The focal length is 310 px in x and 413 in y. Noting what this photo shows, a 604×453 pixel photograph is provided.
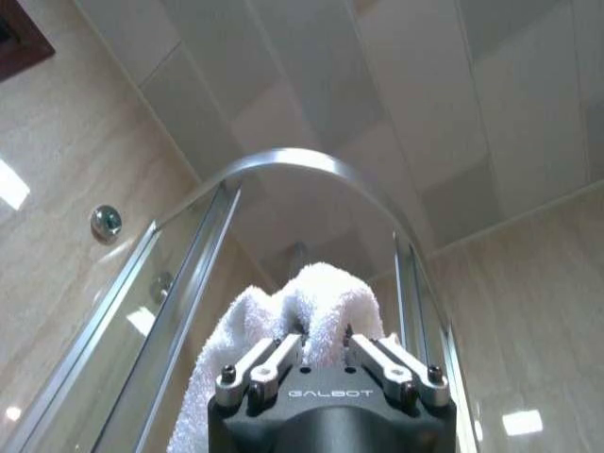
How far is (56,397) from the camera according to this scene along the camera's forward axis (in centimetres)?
78.0

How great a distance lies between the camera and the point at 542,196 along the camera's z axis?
4.157 ft

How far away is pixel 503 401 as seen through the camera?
99.9 centimetres

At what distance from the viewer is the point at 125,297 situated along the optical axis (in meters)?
0.992

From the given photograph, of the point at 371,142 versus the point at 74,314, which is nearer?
the point at 74,314

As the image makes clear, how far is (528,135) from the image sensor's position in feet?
3.813

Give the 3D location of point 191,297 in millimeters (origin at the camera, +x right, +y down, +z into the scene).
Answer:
(-263, 118, 712)

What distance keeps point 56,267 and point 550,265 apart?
1.682 metres

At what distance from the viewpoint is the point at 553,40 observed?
101.5cm

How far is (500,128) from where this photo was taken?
1165mm

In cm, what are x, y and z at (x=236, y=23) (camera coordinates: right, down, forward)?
(-25.0, -56.6, 112.7)

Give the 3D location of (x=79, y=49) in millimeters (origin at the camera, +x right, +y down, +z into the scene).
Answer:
(-850, -509, 1161)

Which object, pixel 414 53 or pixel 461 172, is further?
pixel 461 172

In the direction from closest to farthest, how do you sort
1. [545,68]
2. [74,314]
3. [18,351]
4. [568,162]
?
[18,351] → [74,314] → [545,68] → [568,162]

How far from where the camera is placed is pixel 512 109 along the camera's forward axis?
1.126m

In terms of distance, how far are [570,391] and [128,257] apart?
1.453 meters

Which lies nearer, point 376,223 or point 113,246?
point 113,246

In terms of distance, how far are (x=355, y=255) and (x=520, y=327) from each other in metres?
0.707

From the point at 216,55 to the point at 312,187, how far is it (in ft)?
1.845

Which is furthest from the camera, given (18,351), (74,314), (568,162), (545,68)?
(568,162)

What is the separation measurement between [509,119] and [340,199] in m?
0.687

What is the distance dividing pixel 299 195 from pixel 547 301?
1.005m

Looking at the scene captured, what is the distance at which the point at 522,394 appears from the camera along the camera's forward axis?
983 mm
